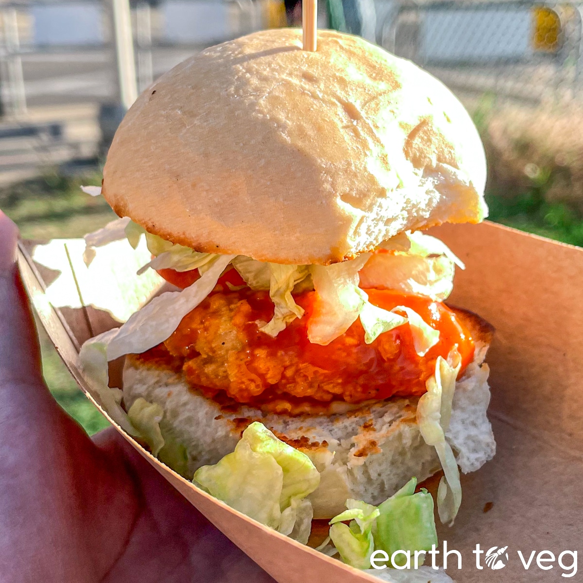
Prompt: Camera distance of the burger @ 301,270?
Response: 219 millimetres

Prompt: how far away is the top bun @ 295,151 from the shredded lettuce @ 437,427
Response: 75 millimetres

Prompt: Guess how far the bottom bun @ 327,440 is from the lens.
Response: 212 millimetres

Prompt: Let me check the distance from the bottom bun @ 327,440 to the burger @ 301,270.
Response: 42 millimetres

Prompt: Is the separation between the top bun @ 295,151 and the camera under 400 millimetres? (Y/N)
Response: Y

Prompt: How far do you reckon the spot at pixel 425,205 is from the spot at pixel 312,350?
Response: 45 millimetres

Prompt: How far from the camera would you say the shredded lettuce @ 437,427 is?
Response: 213 millimetres

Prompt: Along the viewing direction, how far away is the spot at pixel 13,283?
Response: 216 millimetres

